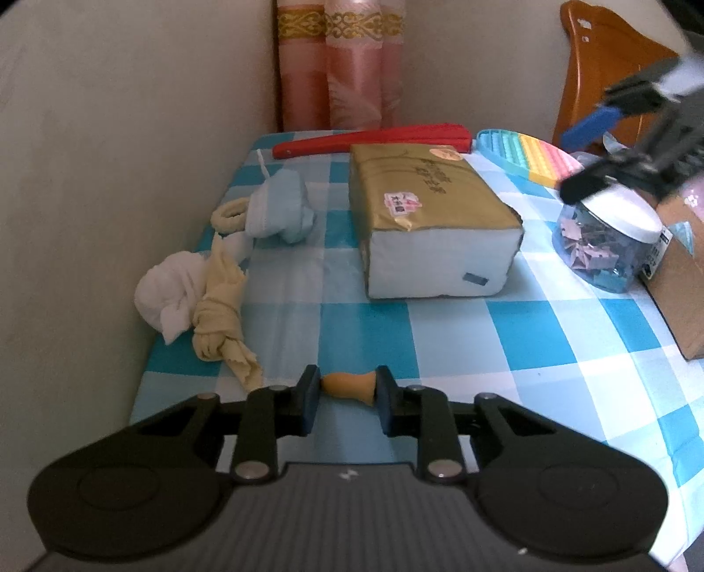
Distance of the surface at (401, 44) from camera < 1000 millimeters? yes
camera to the checked worktop at (449, 326) distance pls approximately 198 millimeters
Can you measure the checked worktop at (449, 326) to the surface at (368, 358)? approximately 57 millimeters
How far from the camera would you say the surface at (265, 449) is? approximately 68 millimeters
the depth at the surface at (373, 83)? approximately 460 millimeters
Looking at this photo, what's the depth of the surface at (218, 75)? approximately 259 millimeters
Depth estimate for the surface at (282, 175), please. approximately 257 millimeters
